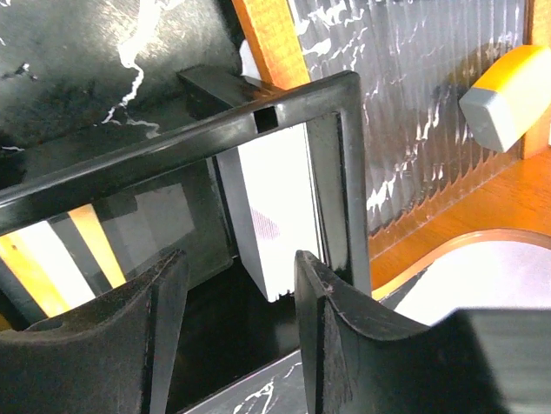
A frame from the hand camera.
[request] Check: the yellow-white eraser at 507,99 lies to the left of the end effector?
[reply] No.
[request] How deep is the yellow-white eraser at 507,99 relative to the fingertips, in the gripper's pointing direction? I need it in cm.
[reply] 10.4cm.
